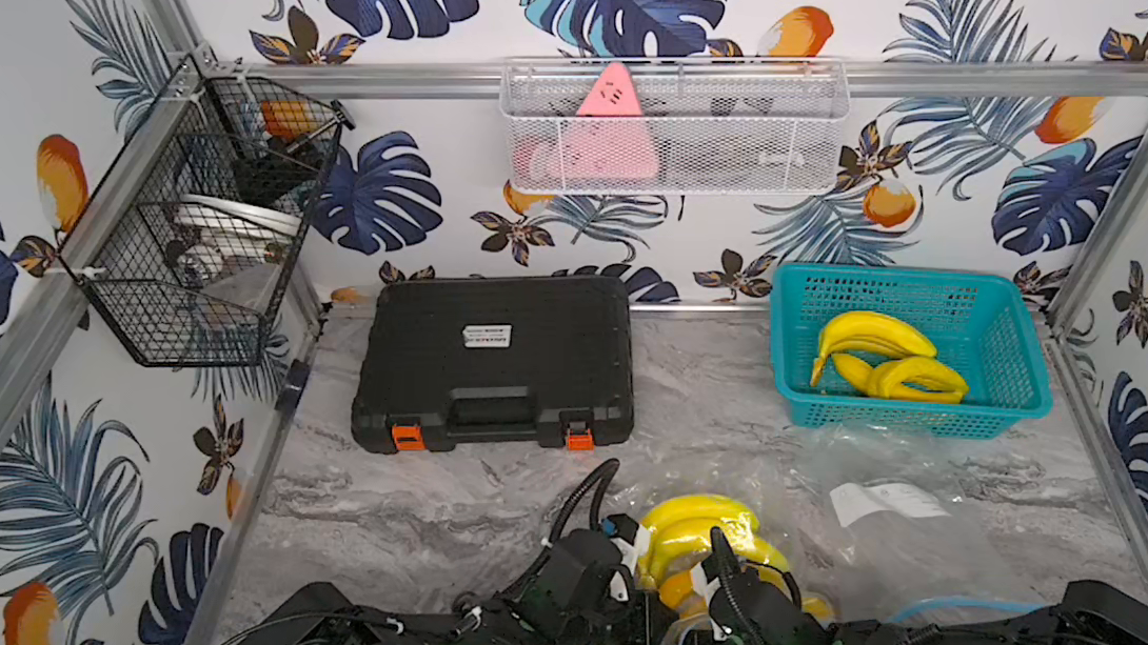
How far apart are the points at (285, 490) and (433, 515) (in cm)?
20.6
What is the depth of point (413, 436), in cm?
103.0
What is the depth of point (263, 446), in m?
1.132
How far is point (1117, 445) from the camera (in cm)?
114.1
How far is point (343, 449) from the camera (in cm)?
107.5
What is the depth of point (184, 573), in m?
0.957
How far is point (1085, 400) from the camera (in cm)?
119.1
